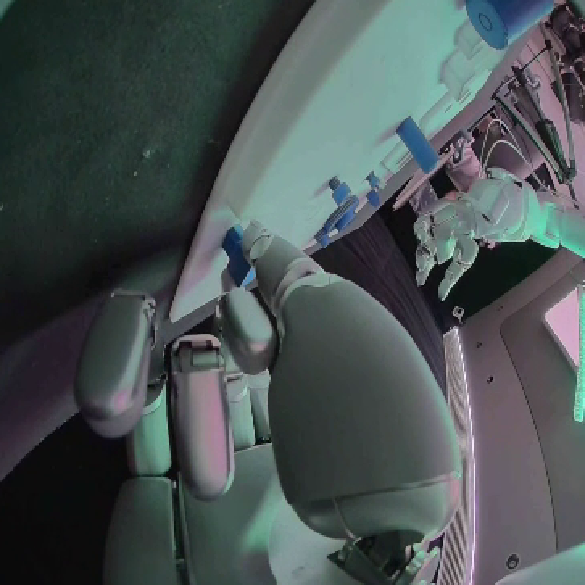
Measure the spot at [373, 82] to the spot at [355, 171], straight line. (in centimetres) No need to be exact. 9 centimetres
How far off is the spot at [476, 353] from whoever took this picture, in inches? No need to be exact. 72 inches
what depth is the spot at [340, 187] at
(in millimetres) 137 millimetres
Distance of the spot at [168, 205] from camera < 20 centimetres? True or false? True
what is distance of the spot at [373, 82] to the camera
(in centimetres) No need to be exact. 7 centimetres
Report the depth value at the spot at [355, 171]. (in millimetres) 163 millimetres
